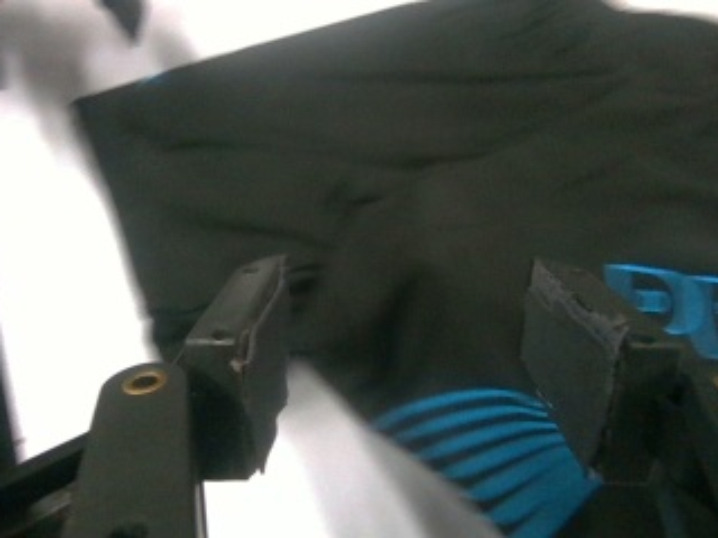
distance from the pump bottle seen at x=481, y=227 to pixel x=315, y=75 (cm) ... Can't see any pump bottle.
lens-to-black cloth seen at x=445, y=146 distance (cm) ... 25.1
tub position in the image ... Not in frame.
